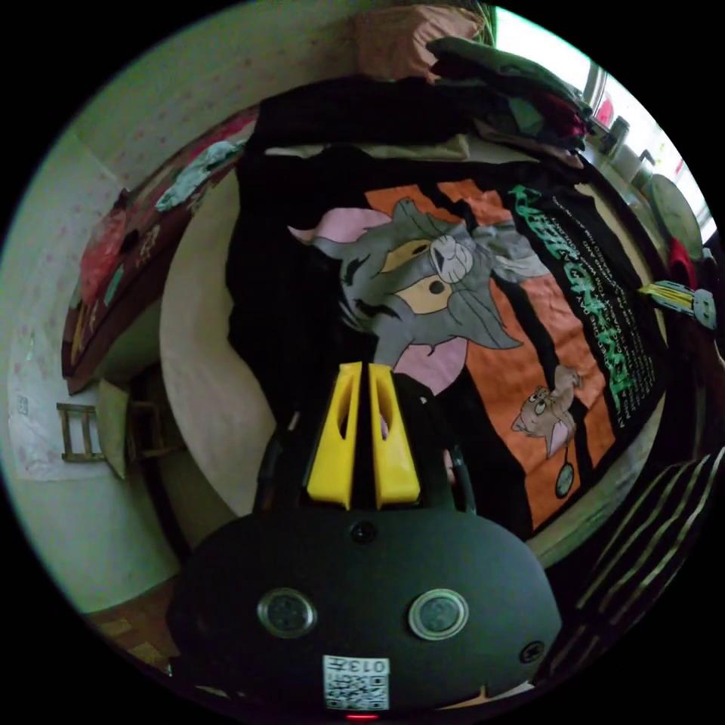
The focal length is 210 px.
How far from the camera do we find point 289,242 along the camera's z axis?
203 mm

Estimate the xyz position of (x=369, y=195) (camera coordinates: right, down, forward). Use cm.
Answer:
(0.5, -20.1, 20.1)

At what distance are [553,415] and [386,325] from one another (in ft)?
0.604

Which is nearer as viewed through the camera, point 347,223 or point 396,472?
point 396,472

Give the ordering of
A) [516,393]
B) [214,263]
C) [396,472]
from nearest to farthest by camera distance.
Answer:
1. [396,472]
2. [516,393]
3. [214,263]

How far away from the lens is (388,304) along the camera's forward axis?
7.12 inches

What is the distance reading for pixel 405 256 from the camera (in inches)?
7.49

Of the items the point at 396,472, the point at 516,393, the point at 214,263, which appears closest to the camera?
the point at 396,472

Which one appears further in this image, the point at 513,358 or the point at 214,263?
the point at 214,263

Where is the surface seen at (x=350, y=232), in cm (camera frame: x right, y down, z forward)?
(-1.6, -13.8, 19.3)

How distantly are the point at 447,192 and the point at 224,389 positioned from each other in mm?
348

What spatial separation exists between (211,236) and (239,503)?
365mm

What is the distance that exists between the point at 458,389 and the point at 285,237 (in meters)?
0.238

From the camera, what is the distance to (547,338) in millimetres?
168

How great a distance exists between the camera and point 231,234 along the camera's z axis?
23.1 centimetres

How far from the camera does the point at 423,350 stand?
0.576 feet

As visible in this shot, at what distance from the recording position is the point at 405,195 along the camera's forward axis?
203 millimetres

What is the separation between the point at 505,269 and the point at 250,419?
300 mm

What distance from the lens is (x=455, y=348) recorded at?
17.5 cm

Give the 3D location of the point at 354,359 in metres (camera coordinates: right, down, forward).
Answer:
(-0.009, -0.008, 0.176)

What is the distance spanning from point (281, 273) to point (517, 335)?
24.1 cm

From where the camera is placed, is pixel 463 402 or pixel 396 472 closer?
pixel 396 472

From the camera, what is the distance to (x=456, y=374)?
172 mm
